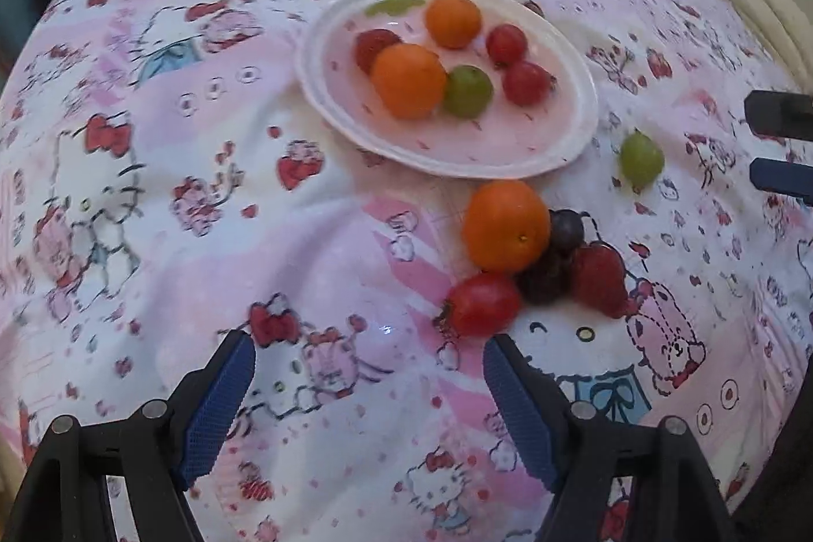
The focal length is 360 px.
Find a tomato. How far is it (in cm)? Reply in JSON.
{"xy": [484, 303], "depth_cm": 14.3}
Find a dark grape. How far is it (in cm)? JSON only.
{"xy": [566, 227], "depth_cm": 16.0}
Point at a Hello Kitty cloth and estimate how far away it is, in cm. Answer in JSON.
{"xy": [192, 220], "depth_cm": 17.9}
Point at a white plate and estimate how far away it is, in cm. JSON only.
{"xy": [574, 144], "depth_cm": 17.2}
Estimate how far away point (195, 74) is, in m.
0.20
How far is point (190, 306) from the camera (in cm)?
14.7
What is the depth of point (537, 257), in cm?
14.8
